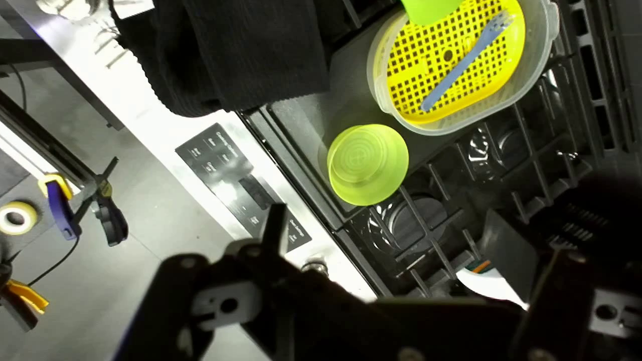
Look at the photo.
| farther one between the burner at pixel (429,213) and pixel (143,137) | the burner at pixel (429,213) |
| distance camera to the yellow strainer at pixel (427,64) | 504 mm |
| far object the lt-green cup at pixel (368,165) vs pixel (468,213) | pixel (468,213) |
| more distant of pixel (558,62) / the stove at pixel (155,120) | pixel (558,62) |
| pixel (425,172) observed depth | 623 mm |
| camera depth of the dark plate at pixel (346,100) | 513 mm |
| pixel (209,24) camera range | 340 mm |
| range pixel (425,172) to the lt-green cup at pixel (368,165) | 125 mm |
